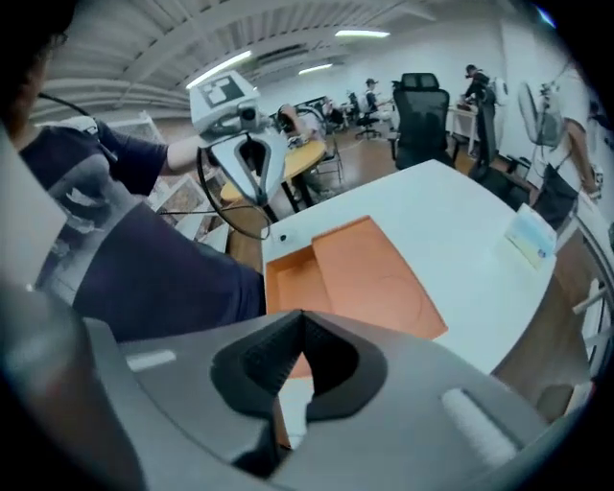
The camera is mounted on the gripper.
Where along the depth axis is the spot at pixel 370,278, counting from the camera? Use a full sentence.
Answer: The camera sees the spot at pixel 370,278 at a depth of 8.5 inches.
Which is farther away in this picture, the spot at pixel 405,199 or the spot at pixel 279,138? Use a full sentence.
Answer: Out of the spot at pixel 405,199 and the spot at pixel 279,138, the one further from the camera is the spot at pixel 405,199.
Say whether the spot at pixel 375,201 sits closer to the lens than the spot at pixel 438,277 does.
Answer: No
The spot at pixel 383,307 or the spot at pixel 299,224, farther from camera? Use a full sentence.
Answer: Of the pair the spot at pixel 383,307 and the spot at pixel 299,224, the one farther out is the spot at pixel 299,224.
